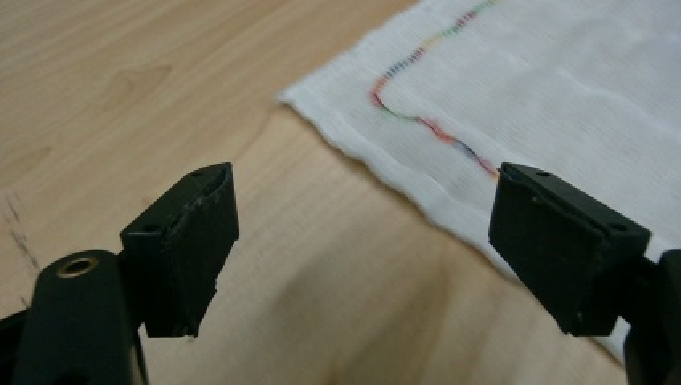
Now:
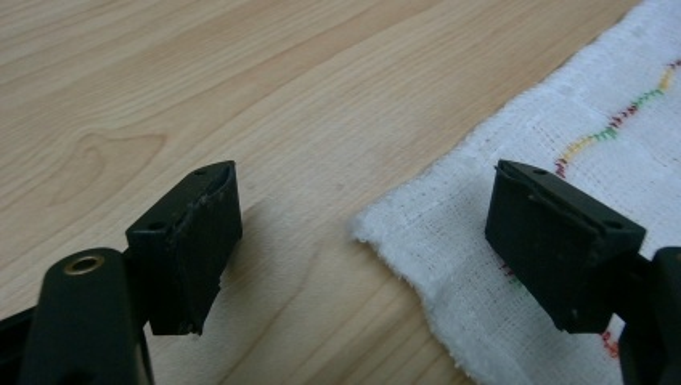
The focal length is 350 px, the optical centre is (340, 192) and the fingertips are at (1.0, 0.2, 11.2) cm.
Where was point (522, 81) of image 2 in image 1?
[400, 6]
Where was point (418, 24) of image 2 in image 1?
out of view
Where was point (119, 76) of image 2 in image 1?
[137, 37]
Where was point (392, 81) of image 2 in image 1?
[318, 18]
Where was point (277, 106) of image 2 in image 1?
[242, 41]
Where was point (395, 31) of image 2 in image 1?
out of view
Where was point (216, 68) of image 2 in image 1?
[200, 24]
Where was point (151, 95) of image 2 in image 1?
[159, 45]
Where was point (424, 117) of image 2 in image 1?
[338, 36]
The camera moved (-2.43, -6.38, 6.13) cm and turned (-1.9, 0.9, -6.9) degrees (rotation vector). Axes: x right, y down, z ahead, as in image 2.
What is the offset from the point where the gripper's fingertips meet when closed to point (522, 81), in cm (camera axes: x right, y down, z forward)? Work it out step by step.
In image 1: (400, 6)
Lens distortion: small
With the camera's turn undone = (400, 6) rotated by (1.9, -0.9, 6.9) degrees = (418, 0)
Shift in x = 418 − 522 = -104 px
Pixels from centre = 418 − 340 = 78 px
Depth = (focal length × move right − pixels from centre × move ahead) ÷ shift = (350 × (-2.43) − 78 × 6.13) ÷ (-104) = (-850.5 − 478.14) ÷ (-104) = -1328.64 ÷ (-104) = 12.8 cm
Right of the camera = (x − centre x) × depth ÷ focal length = (522 − 340) × 12.8 ÷ 350 = 6.7 cm
Down from the camera = (y − centre y) × depth ÷ focal length = (81 − 192) × 12.8 ÷ 350 = -4.1 cm
Offset = (right, down, depth) − fingertips = (6.7, -4.1, 12.8) − (1.0, 0.2, 11.2) = (5.7, -4.3, 1.6) cm
Would closing now pinch that exact spot? no
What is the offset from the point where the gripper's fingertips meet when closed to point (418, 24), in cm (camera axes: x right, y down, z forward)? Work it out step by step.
In image 1: out of view, so can't triangulate
Depth by eye ≈ 14.3 cm
Right of the camera = (x − centre x) × depth ÷ focal length = (418 − 340) × 14.3 ÷ 350 = 3.2 cm
Down from the camera = (y − centre y) × depth ÷ focal length = (24 − 192) × 14.3 ÷ 350 = -6.9 cm
Offset = (right, down, depth) − fingertips = (3.2, -6.9, 14.3) − (1.0, 0.2, 11.2) = (2.2, -7.1, 3.1) cm
Would closing now pinch that exact spot? no
